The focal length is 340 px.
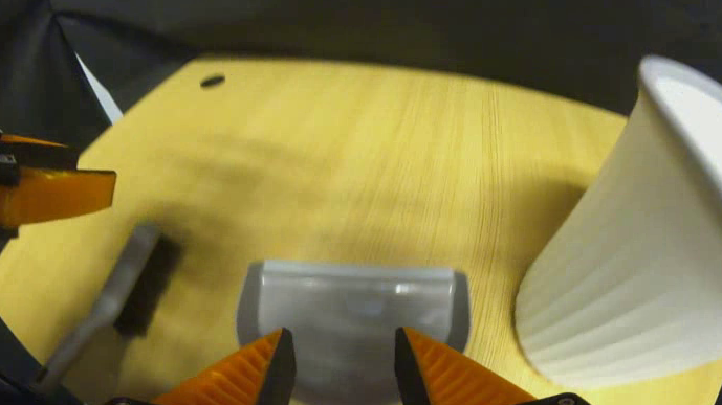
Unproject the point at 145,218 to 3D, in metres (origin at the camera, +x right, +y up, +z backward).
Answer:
(-0.291, -0.027, -0.387)

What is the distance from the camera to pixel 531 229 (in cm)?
37.1

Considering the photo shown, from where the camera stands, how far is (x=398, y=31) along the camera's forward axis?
46.8 centimetres

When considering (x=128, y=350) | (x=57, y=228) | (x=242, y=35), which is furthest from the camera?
(x=242, y=35)

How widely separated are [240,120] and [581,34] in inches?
21.79

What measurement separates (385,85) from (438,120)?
13.5 cm

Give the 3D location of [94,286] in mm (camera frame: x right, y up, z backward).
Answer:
(-334, -126, -315)

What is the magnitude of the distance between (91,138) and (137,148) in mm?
259

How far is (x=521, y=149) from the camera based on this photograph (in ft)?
1.537

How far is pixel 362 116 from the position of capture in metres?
0.519

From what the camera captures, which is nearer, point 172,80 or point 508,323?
point 508,323

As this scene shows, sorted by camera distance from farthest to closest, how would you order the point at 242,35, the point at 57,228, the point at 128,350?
the point at 242,35
the point at 57,228
the point at 128,350

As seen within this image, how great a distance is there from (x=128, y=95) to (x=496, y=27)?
0.763m

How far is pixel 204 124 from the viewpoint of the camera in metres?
0.516

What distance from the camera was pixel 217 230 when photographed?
1.246 ft

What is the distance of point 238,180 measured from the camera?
0.434 meters

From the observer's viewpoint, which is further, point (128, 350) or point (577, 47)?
point (577, 47)

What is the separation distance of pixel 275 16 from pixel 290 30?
45mm

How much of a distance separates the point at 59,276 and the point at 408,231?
0.483 m

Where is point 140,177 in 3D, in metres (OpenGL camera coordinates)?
(-0.338, 0.042, -0.437)

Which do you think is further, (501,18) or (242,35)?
(242,35)

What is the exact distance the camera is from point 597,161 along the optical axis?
43.7 cm

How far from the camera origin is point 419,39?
475mm
